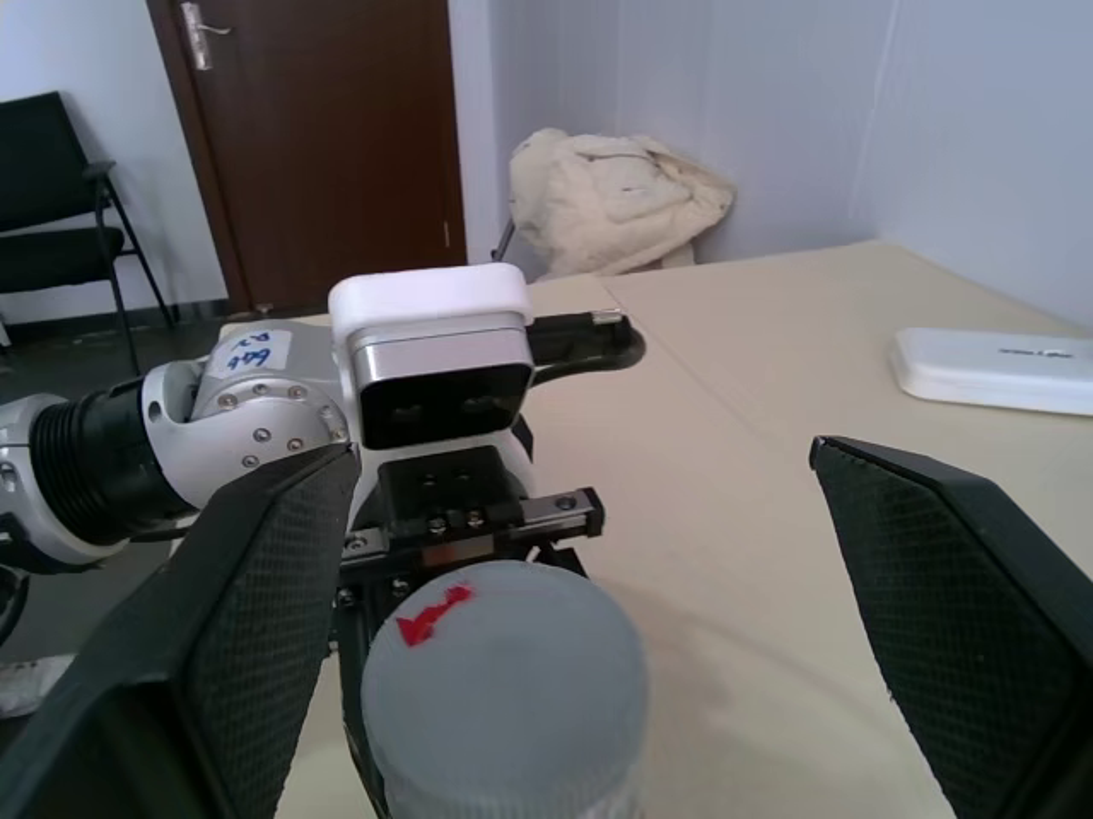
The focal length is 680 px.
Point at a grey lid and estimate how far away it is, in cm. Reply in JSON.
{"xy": [509, 715], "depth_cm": 10.5}
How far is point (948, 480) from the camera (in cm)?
7.6
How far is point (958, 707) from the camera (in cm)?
6.9
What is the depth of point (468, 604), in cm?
12.4
